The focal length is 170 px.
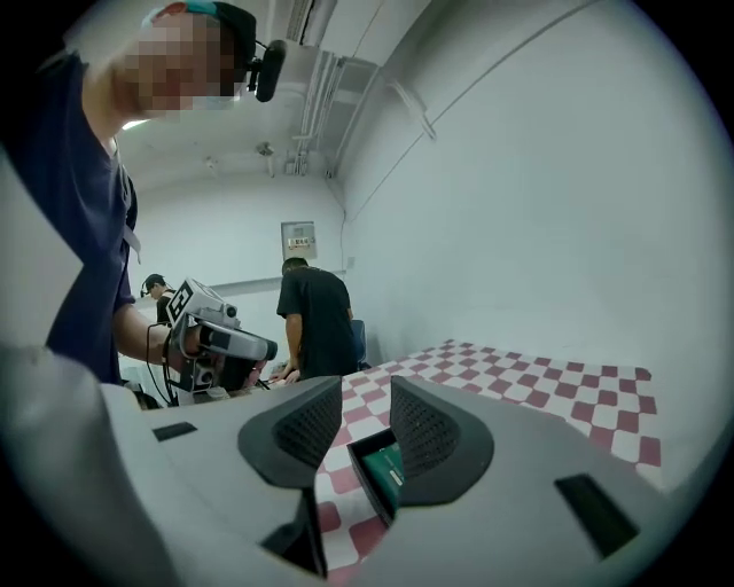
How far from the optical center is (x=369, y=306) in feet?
6.80

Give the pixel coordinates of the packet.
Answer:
(388, 468)

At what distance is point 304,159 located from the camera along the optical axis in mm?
1912

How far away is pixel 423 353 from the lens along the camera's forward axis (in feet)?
2.90

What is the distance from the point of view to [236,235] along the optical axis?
6.188ft

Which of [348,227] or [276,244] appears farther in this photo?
[348,227]

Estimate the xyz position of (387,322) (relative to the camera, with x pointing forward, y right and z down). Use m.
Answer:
(1.740, 0.210, 0.333)

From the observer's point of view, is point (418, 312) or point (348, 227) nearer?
point (418, 312)

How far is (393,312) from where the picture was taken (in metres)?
1.60

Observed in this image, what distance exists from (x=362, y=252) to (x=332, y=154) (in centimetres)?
146.2

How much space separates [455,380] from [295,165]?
280.5 centimetres

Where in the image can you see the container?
[361,468]

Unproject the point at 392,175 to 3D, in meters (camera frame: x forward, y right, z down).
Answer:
(1.284, 0.220, -0.953)

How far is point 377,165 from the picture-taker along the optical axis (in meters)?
1.44

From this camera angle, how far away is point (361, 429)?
0.41 metres

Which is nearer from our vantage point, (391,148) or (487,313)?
(487,313)

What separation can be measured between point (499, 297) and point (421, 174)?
910mm

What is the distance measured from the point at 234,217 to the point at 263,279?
0.94m

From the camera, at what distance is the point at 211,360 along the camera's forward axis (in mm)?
199
